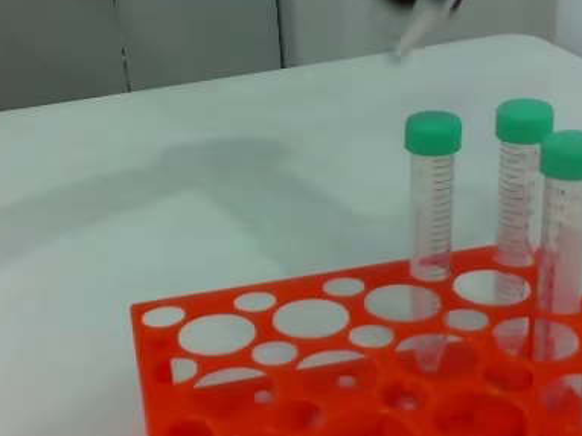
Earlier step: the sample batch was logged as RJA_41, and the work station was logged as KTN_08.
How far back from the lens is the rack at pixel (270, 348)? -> 36.1 cm
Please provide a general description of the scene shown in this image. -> A red rack with round holes of differing sizes stands on a white surface. Three clear tubes with green caps are held in the rack towards the right side of the image. Grey panels are visible in the background, and a blurred object appears near the top edge.
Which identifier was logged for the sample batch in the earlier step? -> RJA_41
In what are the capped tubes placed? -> The capped tubes are placed in the holes of a red rack.
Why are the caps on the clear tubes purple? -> The caps on the clear tubes are not purple; they are green.
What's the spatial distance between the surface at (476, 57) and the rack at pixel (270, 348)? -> 54.0 cm
